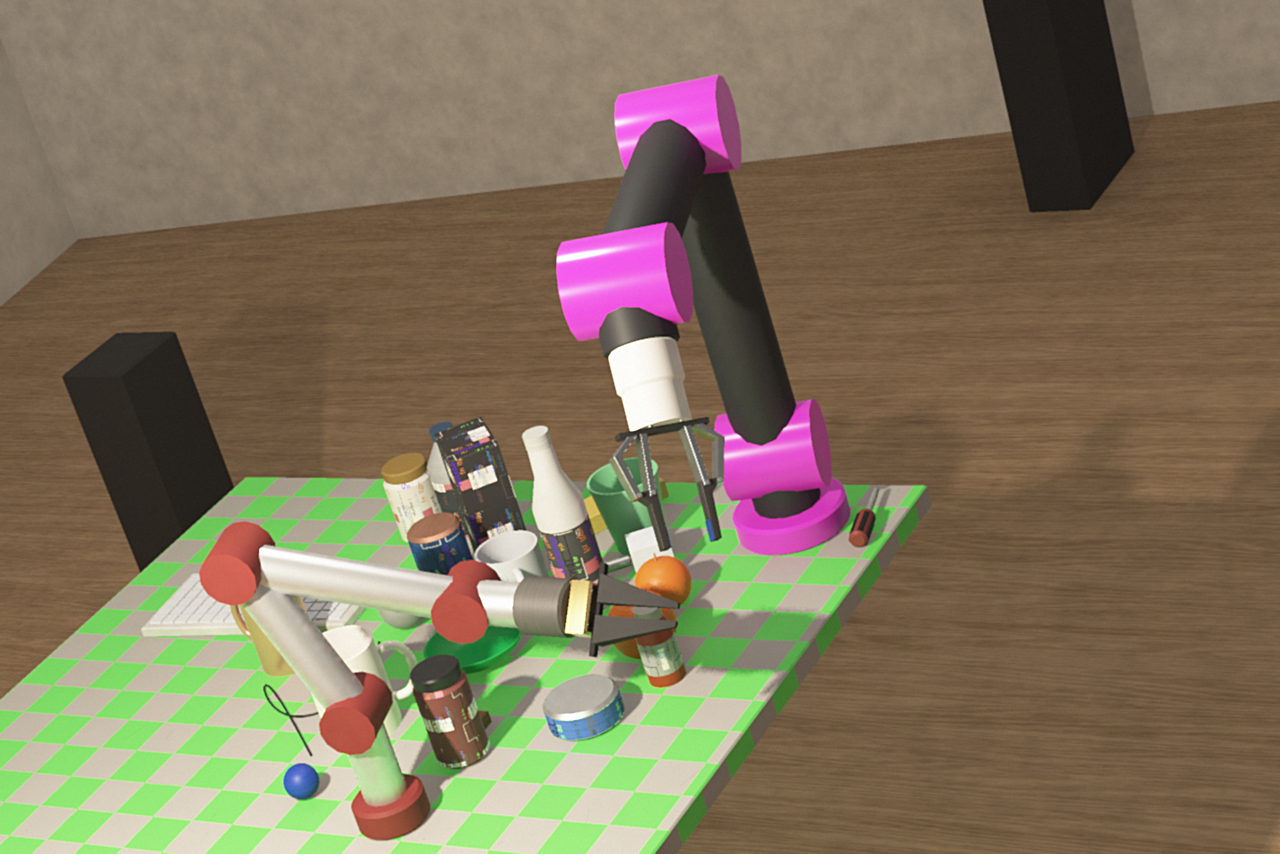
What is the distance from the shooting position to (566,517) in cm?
313.6

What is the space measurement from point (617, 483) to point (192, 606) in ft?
1.881

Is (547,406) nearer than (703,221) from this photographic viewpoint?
No

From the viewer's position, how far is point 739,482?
124.99 inches

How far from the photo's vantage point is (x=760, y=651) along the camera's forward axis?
3.017 meters

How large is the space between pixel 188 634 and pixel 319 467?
2131 millimetres

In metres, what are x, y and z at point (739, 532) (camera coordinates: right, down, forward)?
(0.117, 0.124, 3.221)

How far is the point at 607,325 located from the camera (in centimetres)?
277.9

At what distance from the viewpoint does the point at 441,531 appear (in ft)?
10.532

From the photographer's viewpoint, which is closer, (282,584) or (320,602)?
(282,584)

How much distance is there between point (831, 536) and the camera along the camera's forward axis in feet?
10.481

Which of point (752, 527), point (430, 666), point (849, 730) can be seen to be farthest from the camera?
point (849, 730)

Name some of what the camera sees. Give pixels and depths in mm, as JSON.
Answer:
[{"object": "bottle", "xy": [660, 652], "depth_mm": 2984}, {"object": "can", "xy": [583, 707], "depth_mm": 2943}]

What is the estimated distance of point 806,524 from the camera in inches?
125.06

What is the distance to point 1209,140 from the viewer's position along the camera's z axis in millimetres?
5802

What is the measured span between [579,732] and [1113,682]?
1.380 m

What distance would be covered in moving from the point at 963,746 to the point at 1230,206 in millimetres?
1840

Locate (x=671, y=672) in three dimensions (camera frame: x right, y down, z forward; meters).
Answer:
(0.034, 0.268, 2.997)
